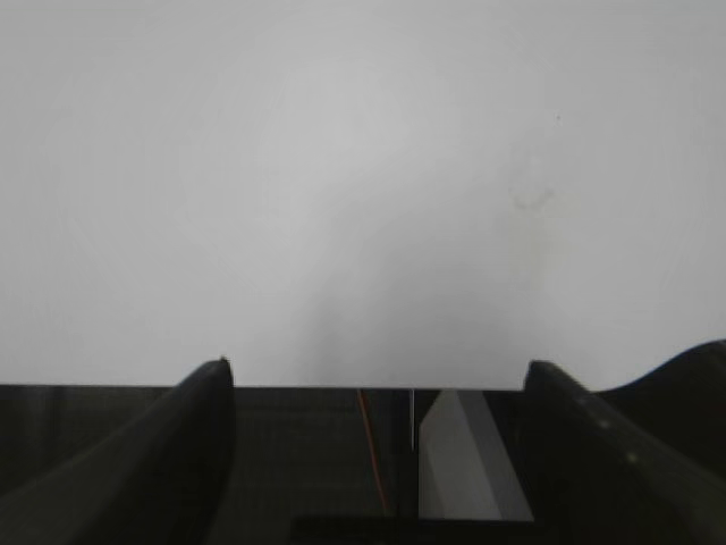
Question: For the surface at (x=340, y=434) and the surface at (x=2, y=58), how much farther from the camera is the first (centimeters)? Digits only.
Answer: 78

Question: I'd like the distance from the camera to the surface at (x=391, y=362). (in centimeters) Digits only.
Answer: 25

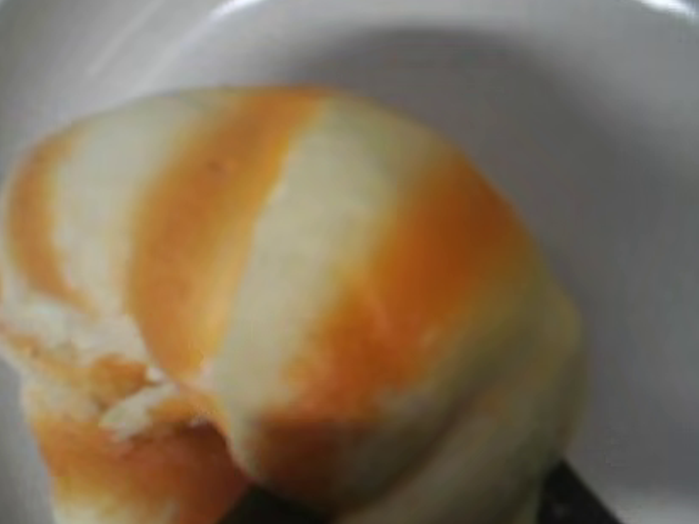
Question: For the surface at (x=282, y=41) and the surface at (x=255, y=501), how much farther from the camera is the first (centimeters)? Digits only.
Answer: 6

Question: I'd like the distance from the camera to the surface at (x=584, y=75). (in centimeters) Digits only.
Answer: 14

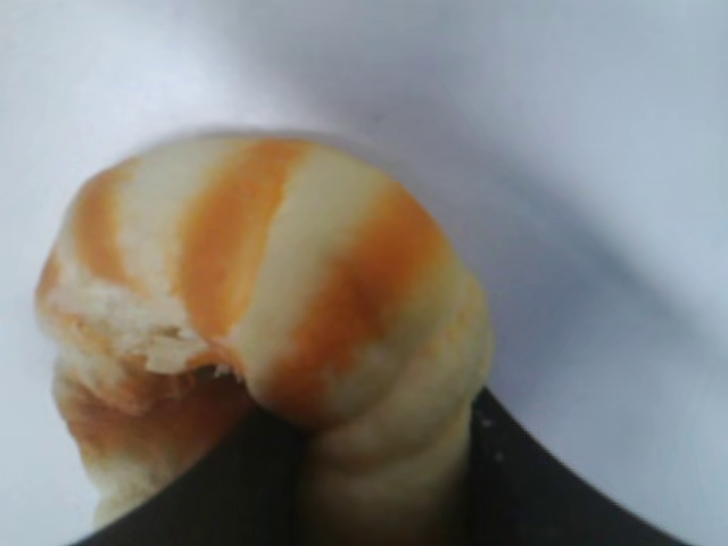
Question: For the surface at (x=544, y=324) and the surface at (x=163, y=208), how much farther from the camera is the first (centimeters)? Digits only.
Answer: 3

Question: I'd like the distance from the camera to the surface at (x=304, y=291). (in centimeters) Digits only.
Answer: 9

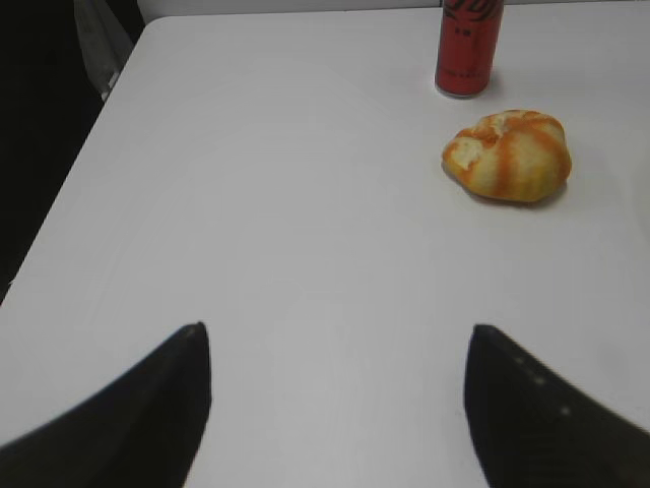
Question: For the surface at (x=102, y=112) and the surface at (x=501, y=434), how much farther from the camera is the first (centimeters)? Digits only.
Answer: 44

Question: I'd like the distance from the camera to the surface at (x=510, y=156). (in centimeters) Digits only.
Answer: 40

